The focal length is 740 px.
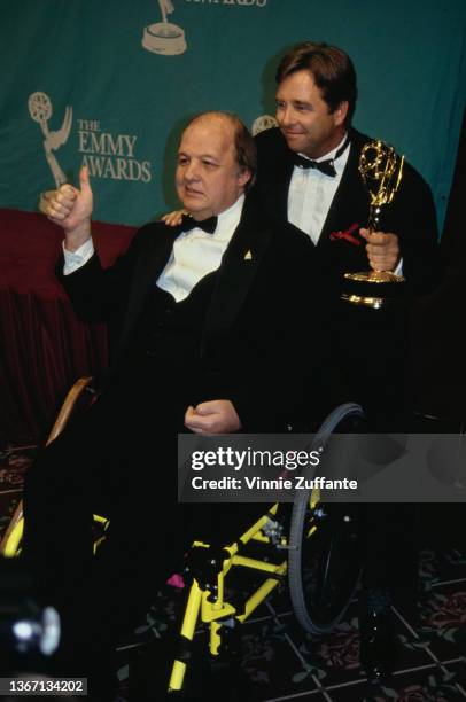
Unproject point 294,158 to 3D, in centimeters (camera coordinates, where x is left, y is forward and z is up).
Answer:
(-22, 267, 69)

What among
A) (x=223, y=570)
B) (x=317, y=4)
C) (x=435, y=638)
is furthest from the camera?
(x=317, y=4)

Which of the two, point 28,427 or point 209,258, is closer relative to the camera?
point 209,258

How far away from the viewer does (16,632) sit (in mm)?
610

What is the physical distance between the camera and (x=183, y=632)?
1930 millimetres

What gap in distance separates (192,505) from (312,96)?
1.40m

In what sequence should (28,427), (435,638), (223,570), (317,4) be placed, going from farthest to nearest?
(28,427) → (317,4) → (435,638) → (223,570)

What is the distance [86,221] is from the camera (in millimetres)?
2225

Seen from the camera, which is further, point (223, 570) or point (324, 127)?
point (324, 127)

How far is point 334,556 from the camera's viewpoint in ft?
7.98

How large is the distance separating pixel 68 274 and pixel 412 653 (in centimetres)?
164

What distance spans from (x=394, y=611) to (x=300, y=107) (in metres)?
1.77

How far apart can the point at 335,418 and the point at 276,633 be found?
33.3 inches

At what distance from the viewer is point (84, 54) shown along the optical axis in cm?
364

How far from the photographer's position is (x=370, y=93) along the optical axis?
3.25 metres

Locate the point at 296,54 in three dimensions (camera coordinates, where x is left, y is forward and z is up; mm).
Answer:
(-216, 2502, 1004)

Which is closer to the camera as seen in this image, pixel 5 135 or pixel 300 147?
pixel 300 147

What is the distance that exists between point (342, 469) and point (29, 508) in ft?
3.06

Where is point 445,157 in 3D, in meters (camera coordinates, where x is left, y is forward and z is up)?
(-0.92, 3.19, 0.84)

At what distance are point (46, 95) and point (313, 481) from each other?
8.56ft

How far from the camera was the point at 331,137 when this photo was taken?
2.57 metres

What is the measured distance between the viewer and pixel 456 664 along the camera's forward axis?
2.33 meters

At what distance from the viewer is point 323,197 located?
2.68 m
